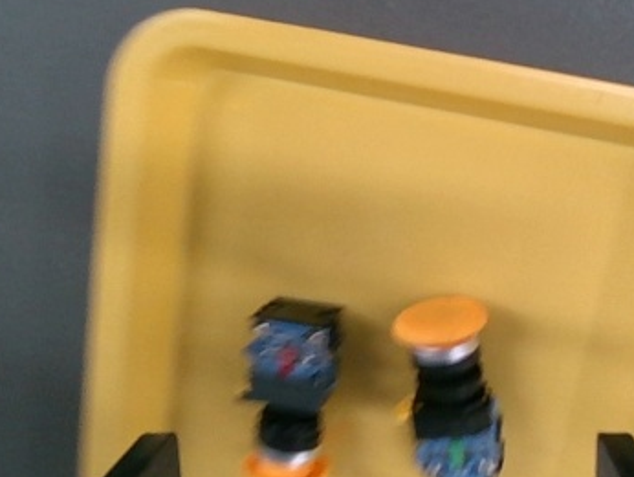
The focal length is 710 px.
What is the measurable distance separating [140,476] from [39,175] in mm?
250

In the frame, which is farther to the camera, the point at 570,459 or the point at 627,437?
the point at 570,459

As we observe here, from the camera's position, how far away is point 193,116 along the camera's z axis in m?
0.319

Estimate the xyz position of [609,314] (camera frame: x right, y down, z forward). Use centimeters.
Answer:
(12.4, 3.3, 28.9)

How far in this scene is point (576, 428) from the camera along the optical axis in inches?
12.01

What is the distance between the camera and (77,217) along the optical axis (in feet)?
1.168

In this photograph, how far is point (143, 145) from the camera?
0.997 feet

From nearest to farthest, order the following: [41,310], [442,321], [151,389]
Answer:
[442,321], [151,389], [41,310]

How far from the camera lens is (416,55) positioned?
0.261m

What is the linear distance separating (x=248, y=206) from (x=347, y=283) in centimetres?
5.6

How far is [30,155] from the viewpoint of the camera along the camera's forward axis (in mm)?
356

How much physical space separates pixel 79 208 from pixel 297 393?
0.140m

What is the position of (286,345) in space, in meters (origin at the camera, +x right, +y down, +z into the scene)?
(-0.012, 0.044, 0.303)

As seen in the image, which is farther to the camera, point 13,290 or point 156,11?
point 13,290

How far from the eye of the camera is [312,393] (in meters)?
0.304

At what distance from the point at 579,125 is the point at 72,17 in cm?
22.9

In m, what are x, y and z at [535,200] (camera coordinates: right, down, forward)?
(0.092, -0.016, 0.288)

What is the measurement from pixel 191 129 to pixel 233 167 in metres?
0.025

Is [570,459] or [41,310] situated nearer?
[570,459]

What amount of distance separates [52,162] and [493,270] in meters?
0.212

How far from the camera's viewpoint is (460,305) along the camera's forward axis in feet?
0.986

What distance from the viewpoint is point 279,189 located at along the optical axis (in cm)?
31.9

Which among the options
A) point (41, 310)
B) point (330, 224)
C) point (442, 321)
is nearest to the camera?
point (442, 321)
